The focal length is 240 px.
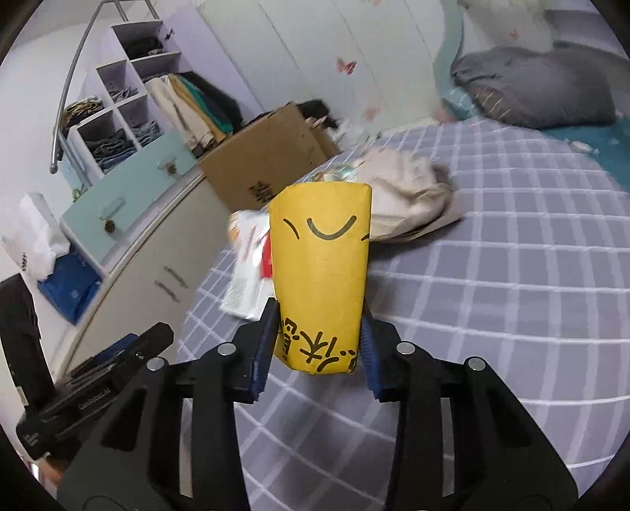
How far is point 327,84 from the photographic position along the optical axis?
4.174 feet

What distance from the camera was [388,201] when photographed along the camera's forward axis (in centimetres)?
20.4

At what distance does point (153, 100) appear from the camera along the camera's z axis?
0.89 m

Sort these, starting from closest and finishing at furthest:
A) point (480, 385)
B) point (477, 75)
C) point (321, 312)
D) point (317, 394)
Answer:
point (480, 385) < point (321, 312) < point (317, 394) < point (477, 75)

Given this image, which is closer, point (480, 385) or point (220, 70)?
point (480, 385)

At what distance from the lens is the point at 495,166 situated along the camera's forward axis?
0.21 meters

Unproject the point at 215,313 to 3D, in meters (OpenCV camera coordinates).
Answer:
(-0.121, 0.085, 0.265)

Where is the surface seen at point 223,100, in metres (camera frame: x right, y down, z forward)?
(-0.549, -0.843, 1.182)

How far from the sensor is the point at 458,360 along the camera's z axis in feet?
0.37

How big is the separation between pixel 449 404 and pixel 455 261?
106 mm

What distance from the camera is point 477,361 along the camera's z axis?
6.4 cm

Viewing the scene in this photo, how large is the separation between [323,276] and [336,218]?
0.02 m

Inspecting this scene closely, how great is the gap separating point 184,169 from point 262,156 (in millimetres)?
446

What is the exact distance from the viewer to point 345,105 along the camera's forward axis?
53.13 inches

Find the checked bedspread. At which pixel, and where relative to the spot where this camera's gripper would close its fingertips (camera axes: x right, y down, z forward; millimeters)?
[492, 315], offset (110, 9, -10)

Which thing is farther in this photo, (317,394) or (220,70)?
(220,70)

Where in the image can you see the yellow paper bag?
[321, 275]

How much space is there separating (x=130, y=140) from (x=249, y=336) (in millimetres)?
1179

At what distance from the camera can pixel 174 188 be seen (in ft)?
3.22
